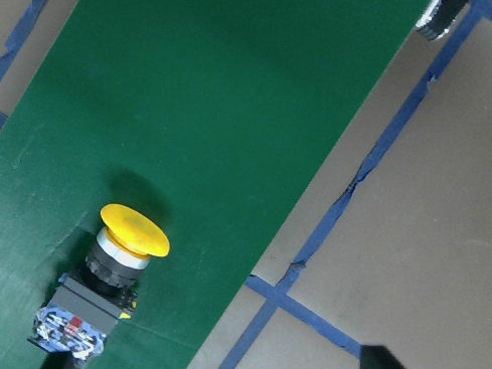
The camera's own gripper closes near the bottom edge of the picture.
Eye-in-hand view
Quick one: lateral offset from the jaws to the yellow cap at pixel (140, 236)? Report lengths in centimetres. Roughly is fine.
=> 3 centimetres left
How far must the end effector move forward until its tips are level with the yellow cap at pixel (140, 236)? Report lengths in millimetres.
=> Approx. 77 millimetres
